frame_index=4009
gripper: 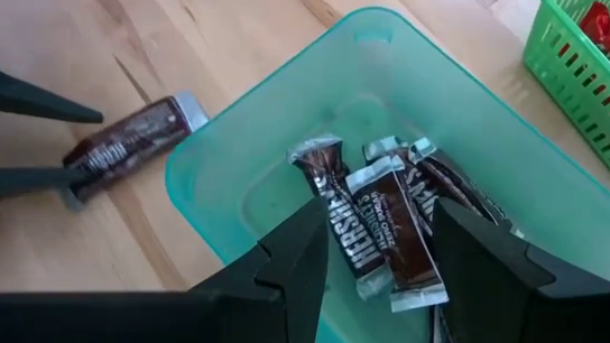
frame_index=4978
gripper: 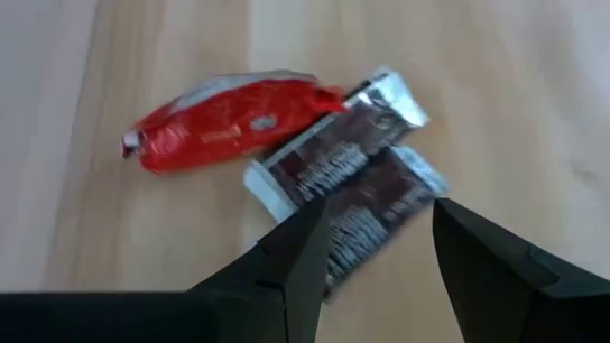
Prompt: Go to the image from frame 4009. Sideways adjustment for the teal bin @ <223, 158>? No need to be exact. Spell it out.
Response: Three inches to the left

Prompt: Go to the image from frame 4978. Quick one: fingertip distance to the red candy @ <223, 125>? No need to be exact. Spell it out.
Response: Three inches

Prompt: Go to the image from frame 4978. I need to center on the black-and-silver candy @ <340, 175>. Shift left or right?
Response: Left

